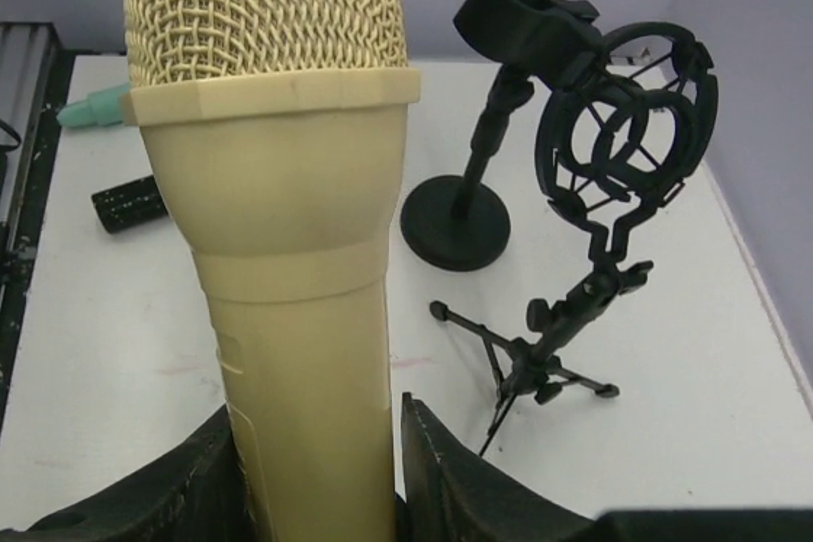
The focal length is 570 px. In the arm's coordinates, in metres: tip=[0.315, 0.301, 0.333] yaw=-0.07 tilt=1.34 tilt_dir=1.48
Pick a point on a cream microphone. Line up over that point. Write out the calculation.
Cream microphone: pixel (269, 99)
Going straight down, the gripper lands at: (329, 414)
Error right in the image: about -0.013 m
Error up in the image: about 0.016 m
Image right, in the arm's axes = (cos(yaw), sin(yaw)) = (cos(-0.07), sin(-0.07)) = (0.998, -0.070)
Image up, in the arm's axes = (-sin(yaw), cos(yaw)) = (0.070, 0.998)
Move = error right * image right + error up * image up = -0.013 * (0.998, -0.070) + 0.016 * (0.070, 0.998) = (-0.012, 0.017) m
Target = tip + move = (0.315, 0.301) + (-0.012, 0.017) = (0.303, 0.318) m
Length of the move = sqrt((-0.012)^2 + 0.017^2) = 0.021 m
Lined up already (within 0.02 m)? 0.021 >= 0.02, so no
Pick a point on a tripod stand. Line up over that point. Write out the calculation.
Tripod stand: pixel (559, 321)
Going straight down, the gripper lands at: (329, 414)
Error right in the image: about 0.153 m
Error up in the image: about 0.120 m
Image right, in the arm's axes = (cos(yaw), sin(yaw)) = (cos(-0.07), sin(-0.07)) = (0.998, -0.070)
Image up, in the arm's axes = (-sin(yaw), cos(yaw)) = (0.070, 0.998)
Move = error right * image right + error up * image up = 0.153 * (0.998, -0.070) + 0.120 * (0.070, 0.998) = (0.161, 0.109) m
Target = tip + move = (0.315, 0.301) + (0.161, 0.109) = (0.476, 0.410) m
Length of the move = sqrt(0.161^2 + 0.109^2) = 0.194 m
Lined up already (within 0.02 m)? 0.194 >= 0.02, so no
